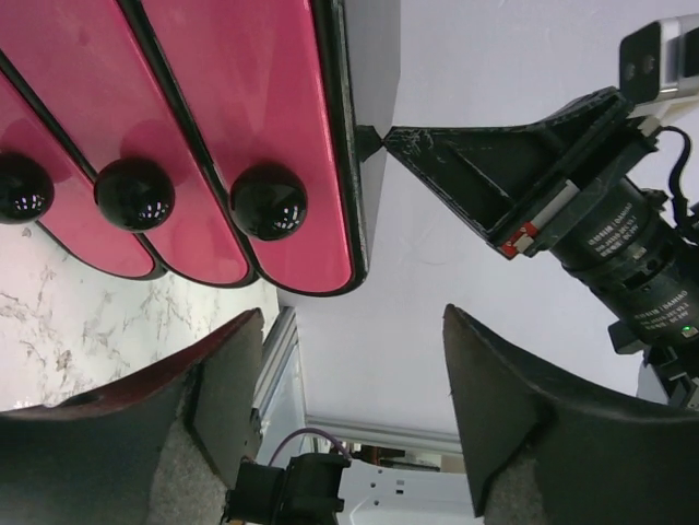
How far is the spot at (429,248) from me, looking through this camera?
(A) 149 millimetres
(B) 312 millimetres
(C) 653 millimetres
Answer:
(C)
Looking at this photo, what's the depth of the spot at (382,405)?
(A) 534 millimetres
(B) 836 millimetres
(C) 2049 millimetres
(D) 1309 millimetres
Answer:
(B)
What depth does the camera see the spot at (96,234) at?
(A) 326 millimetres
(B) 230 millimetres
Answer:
(B)
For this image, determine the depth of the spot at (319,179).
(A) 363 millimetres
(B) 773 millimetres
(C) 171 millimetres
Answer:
(C)
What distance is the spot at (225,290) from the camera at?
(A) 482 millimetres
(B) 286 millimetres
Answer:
(A)
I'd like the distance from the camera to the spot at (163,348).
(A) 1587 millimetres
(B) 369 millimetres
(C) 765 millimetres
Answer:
(B)
